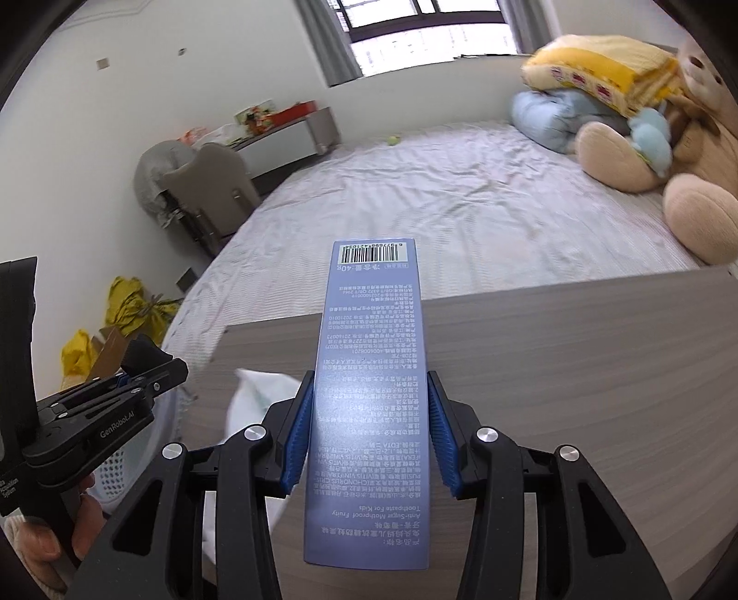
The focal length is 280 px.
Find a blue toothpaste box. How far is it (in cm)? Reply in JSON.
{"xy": [367, 492], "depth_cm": 8.2}
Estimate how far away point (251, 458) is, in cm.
6.6
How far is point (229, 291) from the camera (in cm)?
62.9
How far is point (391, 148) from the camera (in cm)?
111.8
